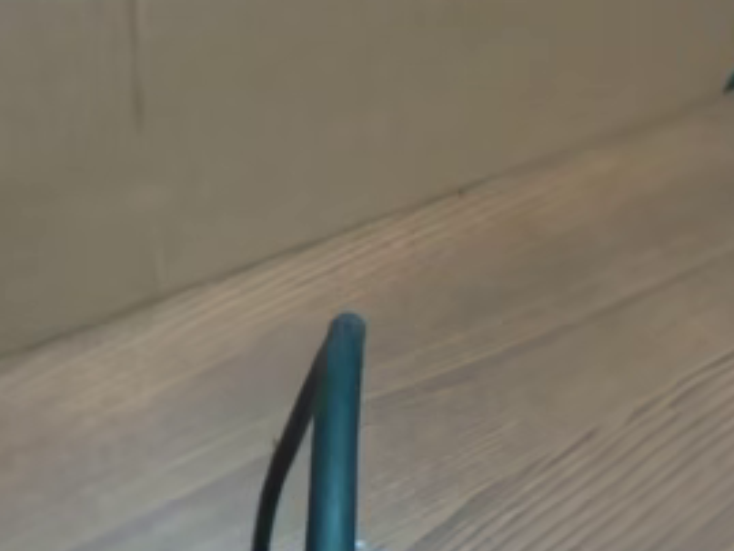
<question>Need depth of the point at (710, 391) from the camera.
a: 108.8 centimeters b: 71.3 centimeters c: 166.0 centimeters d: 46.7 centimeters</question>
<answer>b</answer>
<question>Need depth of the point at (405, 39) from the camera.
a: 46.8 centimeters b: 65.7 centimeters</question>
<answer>b</answer>
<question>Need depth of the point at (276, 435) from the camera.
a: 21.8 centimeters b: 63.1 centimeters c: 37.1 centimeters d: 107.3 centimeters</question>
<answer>b</answer>
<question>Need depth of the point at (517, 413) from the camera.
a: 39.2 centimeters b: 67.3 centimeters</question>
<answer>b</answer>
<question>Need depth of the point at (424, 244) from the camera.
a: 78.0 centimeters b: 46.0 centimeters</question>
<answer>a</answer>
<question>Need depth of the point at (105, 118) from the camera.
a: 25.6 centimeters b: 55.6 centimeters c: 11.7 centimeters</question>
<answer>b</answer>
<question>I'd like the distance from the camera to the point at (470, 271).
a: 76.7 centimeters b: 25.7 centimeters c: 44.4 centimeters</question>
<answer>a</answer>
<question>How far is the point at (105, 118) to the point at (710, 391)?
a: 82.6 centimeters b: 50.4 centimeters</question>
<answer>b</answer>
